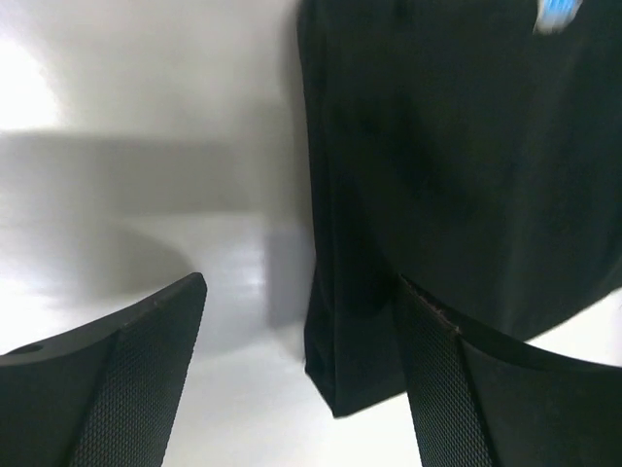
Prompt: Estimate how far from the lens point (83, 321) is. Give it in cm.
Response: Depth: 13.4 cm.

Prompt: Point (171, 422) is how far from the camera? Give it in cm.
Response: Looks like 11.8 cm.

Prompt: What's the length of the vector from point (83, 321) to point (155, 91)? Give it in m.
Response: 0.084 m or so.

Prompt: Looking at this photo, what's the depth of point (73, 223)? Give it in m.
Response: The depth is 0.121 m.

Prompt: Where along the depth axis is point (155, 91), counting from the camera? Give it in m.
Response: The camera is 0.117 m from point (155, 91).

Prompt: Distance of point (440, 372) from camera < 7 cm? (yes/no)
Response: No.

